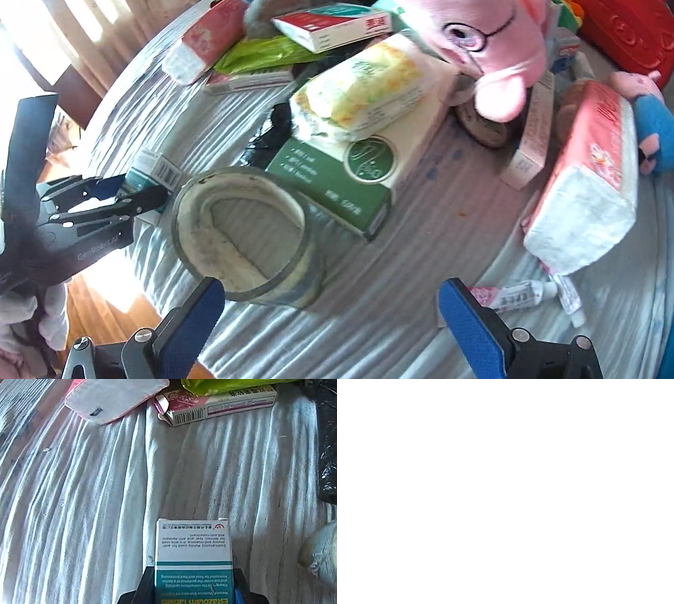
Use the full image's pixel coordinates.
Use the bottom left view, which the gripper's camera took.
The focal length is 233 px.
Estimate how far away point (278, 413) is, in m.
0.182
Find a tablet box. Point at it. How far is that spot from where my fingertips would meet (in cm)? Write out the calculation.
Where the fingertips would meet: at (190, 575), depth ≈ 13.1 cm
Tablet box: at (194, 581), depth ≈ 9.8 cm
Ahead = object depth − fingertip depth = 9.8 − 13.1 = -3.3 cm
Right of the fingertips ≈ 0.2 cm
Down from the fingertips ≈ -0.6 cm
Total distance = √(ahead² + right² + down²) = √((-3.3)² + 0.2² + (-0.6)²) = 3.4 cm
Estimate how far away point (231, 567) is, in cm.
10.0
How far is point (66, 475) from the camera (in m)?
0.173
